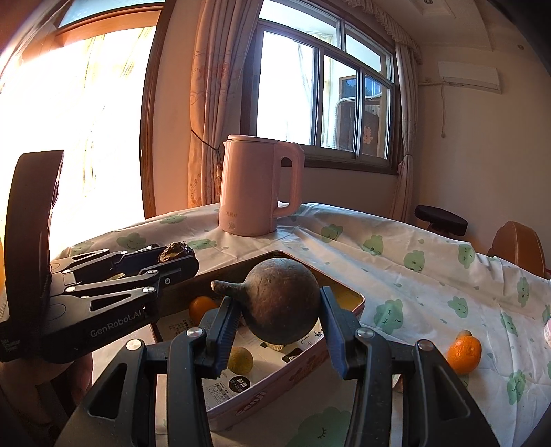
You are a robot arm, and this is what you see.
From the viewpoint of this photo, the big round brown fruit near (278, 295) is 9.7 cm away.
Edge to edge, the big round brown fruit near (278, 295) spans 4.2 cm.
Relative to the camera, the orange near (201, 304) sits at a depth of 20.6 cm.
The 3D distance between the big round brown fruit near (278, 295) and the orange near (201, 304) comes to 14.3 cm.
